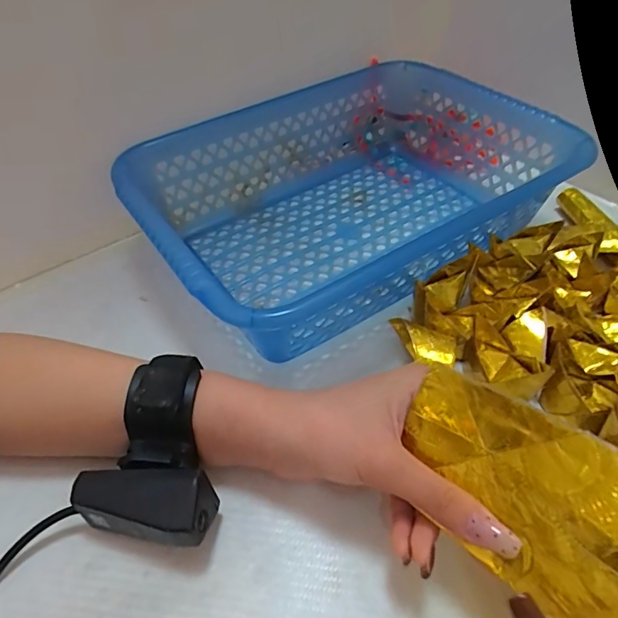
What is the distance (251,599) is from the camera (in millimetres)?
233

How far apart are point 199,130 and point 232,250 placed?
107 mm

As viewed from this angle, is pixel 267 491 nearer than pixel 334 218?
Yes

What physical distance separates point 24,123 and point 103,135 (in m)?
0.059

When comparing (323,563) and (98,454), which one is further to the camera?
(98,454)

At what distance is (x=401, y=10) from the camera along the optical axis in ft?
1.796

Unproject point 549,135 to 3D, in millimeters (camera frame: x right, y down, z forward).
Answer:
(200, -144, 384)

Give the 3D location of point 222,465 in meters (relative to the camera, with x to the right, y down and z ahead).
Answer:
(-0.050, 0.090, 0.266)

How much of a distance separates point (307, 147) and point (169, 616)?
0.398 metres

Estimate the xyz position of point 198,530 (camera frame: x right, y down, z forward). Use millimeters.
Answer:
(-54, 108, 225)

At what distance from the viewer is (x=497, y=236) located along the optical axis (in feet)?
1.233

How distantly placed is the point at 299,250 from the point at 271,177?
0.327 ft

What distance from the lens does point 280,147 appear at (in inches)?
17.58

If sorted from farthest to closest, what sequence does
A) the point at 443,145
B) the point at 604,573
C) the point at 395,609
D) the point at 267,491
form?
1. the point at 443,145
2. the point at 267,491
3. the point at 395,609
4. the point at 604,573

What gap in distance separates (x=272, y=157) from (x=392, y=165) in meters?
0.133

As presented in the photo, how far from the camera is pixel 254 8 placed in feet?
1.370

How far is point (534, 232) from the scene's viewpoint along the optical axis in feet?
1.248

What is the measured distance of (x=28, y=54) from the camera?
0.686 ft

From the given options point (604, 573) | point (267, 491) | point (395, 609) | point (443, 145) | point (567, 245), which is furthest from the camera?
point (443, 145)

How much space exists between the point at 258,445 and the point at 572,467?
0.141 m

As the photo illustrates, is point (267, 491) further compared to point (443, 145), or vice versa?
point (443, 145)

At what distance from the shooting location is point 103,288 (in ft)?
1.271

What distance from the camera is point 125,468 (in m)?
0.245
